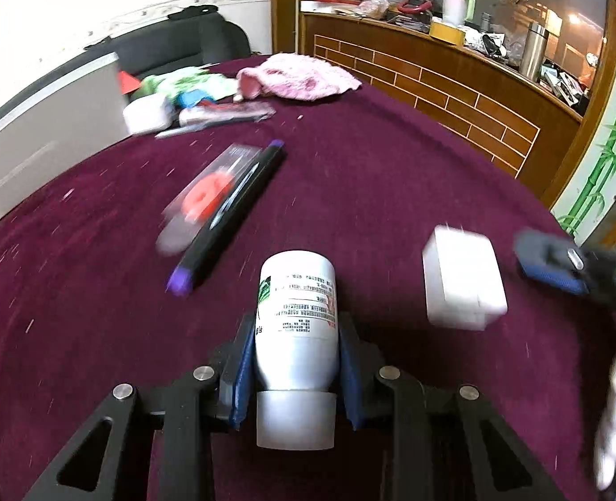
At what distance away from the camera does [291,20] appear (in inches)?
40.53

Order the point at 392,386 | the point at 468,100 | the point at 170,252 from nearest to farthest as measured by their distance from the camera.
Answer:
the point at 392,386, the point at 170,252, the point at 468,100

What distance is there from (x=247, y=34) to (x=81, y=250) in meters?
1.564

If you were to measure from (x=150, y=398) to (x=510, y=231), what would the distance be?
261 mm

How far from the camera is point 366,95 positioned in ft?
1.014

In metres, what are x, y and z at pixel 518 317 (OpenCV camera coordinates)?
(0.144, 0.044, 0.140)

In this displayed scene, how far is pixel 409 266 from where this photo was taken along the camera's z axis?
0.161 m

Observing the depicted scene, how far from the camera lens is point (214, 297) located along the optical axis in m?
0.141

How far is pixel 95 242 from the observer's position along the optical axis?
0.516ft

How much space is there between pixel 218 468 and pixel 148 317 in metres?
0.089

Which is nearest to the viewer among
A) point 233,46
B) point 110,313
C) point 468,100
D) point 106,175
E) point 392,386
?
point 392,386

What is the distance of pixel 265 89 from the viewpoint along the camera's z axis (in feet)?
0.912

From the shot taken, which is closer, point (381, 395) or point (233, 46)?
point (381, 395)

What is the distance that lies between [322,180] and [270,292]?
0.410 ft

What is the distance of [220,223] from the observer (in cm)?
15.9

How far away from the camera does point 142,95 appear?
29.2cm

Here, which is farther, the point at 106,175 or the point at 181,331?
the point at 106,175

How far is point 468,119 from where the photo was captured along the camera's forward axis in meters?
0.629

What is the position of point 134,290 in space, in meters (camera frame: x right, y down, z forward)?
(-0.104, 0.024, 0.139)

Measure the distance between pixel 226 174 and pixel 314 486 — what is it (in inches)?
7.81

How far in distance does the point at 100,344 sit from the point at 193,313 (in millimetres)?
63

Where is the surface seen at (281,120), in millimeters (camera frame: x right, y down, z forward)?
(-27, -138, 264)

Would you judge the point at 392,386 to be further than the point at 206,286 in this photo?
No
